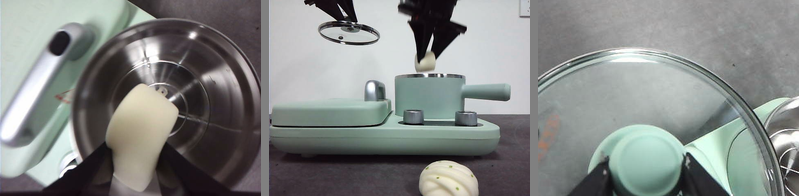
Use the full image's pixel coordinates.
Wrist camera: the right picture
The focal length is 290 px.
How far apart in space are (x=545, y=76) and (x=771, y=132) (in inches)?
11.76

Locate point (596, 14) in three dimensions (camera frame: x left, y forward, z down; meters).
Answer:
(0.122, 0.485, -0.143)

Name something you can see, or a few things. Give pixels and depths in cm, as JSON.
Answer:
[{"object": "knob", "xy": [647, 164], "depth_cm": 10.5}]

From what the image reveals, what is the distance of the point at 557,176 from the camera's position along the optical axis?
0.167m

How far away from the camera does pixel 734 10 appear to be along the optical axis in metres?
0.542

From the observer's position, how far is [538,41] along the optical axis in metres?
0.445

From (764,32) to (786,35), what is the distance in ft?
0.138

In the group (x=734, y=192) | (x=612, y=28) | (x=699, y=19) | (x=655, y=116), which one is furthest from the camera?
(x=699, y=19)

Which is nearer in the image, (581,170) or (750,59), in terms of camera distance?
(581,170)

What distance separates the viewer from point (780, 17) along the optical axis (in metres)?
0.555

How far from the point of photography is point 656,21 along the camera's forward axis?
50.1cm

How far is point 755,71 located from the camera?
1.643 ft

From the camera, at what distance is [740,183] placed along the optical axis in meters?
0.334

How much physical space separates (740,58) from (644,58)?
36.2 cm

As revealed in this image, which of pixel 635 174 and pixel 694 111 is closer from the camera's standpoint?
pixel 635 174

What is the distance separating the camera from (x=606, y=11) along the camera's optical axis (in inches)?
19.30

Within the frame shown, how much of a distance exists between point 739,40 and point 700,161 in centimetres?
26.4

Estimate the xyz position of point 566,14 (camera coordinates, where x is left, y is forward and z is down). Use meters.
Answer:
(0.171, 0.473, -0.139)
